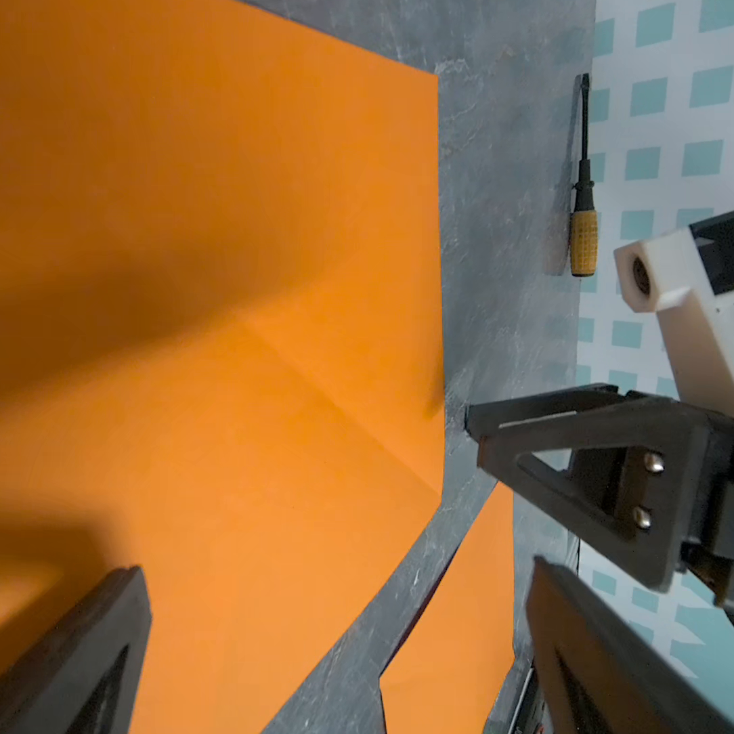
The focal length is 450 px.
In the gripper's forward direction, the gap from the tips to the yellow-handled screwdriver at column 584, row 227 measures 13 inches.
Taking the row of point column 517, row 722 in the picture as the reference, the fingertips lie above it.
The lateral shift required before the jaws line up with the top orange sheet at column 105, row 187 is 2 inches to the left.
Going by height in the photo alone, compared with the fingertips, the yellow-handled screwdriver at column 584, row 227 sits higher.
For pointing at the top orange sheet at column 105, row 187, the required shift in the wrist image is up.
